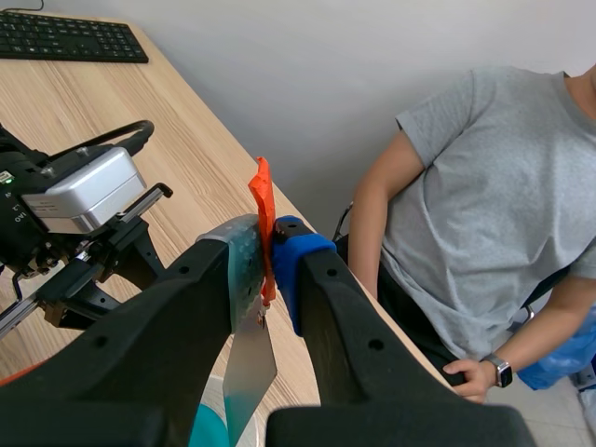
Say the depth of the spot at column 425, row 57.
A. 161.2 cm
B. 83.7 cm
B. 83.7 cm
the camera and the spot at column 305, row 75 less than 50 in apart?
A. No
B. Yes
B. Yes
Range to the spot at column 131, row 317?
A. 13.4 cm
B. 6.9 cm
B. 6.9 cm
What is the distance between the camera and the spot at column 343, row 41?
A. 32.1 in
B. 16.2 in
A. 32.1 in
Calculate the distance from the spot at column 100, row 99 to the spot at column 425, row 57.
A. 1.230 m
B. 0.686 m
B. 0.686 m
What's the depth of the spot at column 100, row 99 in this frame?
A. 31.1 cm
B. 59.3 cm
B. 59.3 cm
